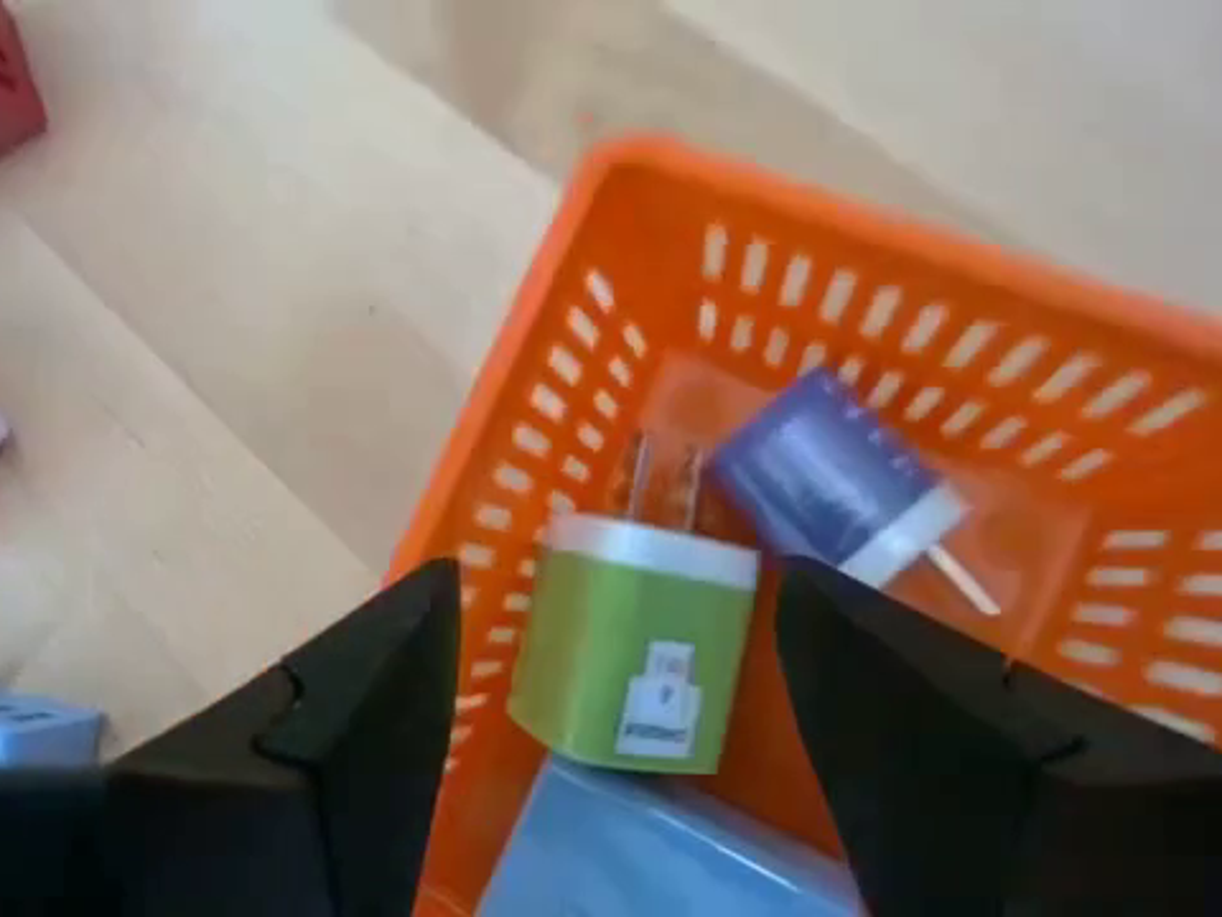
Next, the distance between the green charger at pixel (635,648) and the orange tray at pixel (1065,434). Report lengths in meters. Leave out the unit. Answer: 0.082
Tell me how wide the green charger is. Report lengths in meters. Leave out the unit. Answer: 0.034
